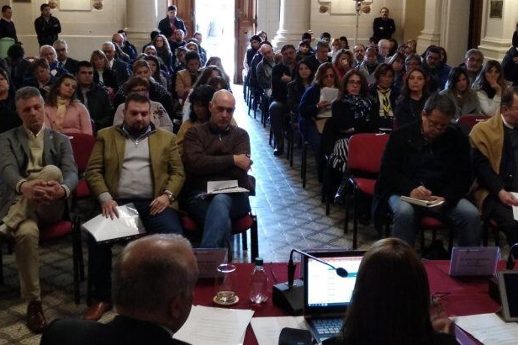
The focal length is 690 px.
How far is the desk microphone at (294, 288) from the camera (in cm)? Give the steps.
Edge pixels: (317, 257), (290, 314)
Real size parallel to the image plane ≈ 26.8 cm
Size in the image = √((317 - 290)² + (314 - 257)²) = 63 px
Distance from the camera = focal length × real size / size in the image = 690 × 26.8 / 63 = 293.5 cm
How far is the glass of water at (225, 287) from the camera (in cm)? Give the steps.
Edge pixels: (226, 262), (225, 306)
Real size parallel to the image plane ≈ 19.6 cm
Size in the image = √((226 - 225)² + (306 - 262)²) = 44 px
Distance from the camera = focal length × real size / size in the image = 690 × 19.6 / 44 = 307.4 cm
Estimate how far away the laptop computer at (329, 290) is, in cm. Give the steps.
Edge pixels: (322, 250), (322, 341)
Real size parallel to the image plane ≈ 37.3 cm
Size in the image = 341 - 250 = 91 px
Distance from the camera = focal length × real size / size in the image = 690 × 37.3 / 91 = 282.8 cm
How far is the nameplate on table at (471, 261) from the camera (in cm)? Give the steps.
Edge pixels: (450, 261), (499, 261)
Real size parallel to the image plane ≈ 23.1 cm
Size in the image = 499 - 450 = 49 px
Distance from the camera = focal length × real size / size in the image = 690 × 23.1 / 49 = 325.3 cm
